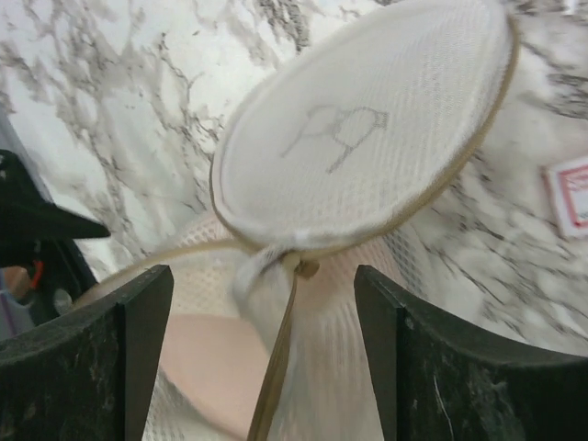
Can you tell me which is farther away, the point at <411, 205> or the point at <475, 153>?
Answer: That would be the point at <475, 153>.
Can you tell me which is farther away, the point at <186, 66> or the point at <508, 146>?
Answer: That would be the point at <186, 66>.
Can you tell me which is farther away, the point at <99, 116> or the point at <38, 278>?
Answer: That would be the point at <38, 278>.
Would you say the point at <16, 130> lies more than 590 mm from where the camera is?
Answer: no
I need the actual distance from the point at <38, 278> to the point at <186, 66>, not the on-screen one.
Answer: Looks like 298 mm.
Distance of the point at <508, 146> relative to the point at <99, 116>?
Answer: ~341 mm
